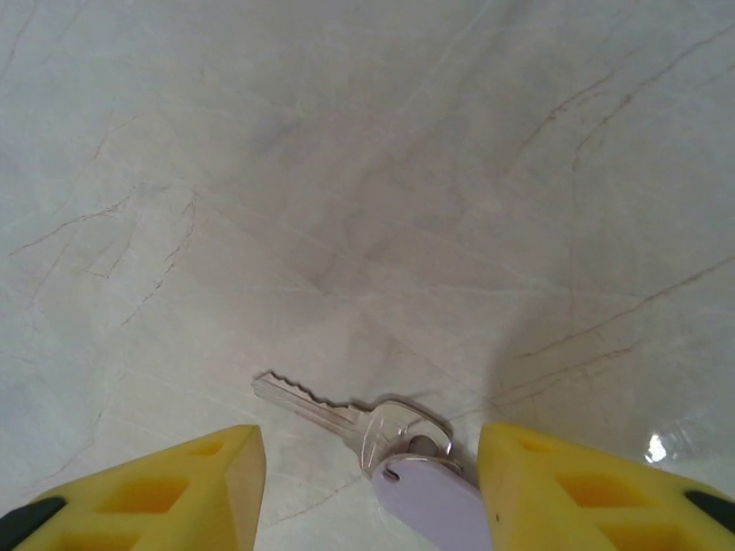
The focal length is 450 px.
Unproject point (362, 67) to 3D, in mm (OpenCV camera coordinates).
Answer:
(0, -40, 86)

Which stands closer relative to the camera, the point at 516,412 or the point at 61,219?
the point at 516,412

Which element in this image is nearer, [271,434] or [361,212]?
[361,212]

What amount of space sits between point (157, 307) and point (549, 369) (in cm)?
10.3

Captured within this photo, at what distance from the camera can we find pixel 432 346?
0.099 metres

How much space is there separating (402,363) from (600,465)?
0.146 ft

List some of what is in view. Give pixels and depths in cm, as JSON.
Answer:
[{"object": "table", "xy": [346, 172], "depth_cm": 9.4}]

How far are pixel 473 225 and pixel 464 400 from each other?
0.130 ft

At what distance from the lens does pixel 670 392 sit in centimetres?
8.4

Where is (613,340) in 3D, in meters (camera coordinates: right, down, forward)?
(0.048, 0.012, 0.085)

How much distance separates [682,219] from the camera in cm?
7.5

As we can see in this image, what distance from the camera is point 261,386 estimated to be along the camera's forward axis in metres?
0.122

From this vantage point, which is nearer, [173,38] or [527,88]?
[527,88]

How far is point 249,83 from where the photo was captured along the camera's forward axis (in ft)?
0.316

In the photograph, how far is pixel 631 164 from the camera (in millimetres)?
75

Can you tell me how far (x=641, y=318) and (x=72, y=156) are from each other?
142mm

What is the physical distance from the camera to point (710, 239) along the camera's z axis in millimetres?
74

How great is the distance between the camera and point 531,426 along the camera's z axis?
96 millimetres
